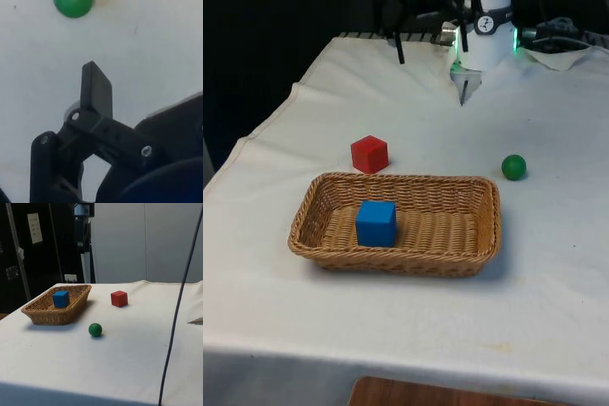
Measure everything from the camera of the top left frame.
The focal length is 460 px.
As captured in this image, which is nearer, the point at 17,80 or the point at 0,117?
the point at 17,80

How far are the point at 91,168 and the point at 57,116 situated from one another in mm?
112

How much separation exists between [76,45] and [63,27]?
0.090 ft

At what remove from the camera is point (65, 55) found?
1.871 ft

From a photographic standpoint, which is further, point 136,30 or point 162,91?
point 162,91

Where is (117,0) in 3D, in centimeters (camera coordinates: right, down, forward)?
(1.7, -11.1, 50.9)

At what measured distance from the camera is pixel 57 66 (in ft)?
1.917

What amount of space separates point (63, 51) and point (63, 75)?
37 millimetres

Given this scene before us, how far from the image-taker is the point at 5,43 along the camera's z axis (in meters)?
0.573

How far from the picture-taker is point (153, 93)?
58.9cm

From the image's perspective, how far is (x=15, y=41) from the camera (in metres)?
0.568

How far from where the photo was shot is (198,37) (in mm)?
524

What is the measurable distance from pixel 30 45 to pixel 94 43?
8.0cm

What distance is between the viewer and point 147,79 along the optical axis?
0.576 meters

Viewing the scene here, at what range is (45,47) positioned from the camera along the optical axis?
1.861ft

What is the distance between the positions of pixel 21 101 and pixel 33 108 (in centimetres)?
2.0

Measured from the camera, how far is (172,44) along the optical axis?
1.758 ft

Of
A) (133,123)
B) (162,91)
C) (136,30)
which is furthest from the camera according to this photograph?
(133,123)

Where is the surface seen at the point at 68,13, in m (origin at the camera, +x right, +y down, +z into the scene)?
(-0.035, -0.092, 0.487)

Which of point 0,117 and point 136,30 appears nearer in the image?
point 136,30

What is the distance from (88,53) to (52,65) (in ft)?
0.174

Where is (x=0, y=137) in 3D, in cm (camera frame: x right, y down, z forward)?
(-14.9, 5.3, 69.0)

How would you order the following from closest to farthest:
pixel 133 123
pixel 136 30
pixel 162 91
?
pixel 136 30 < pixel 162 91 < pixel 133 123
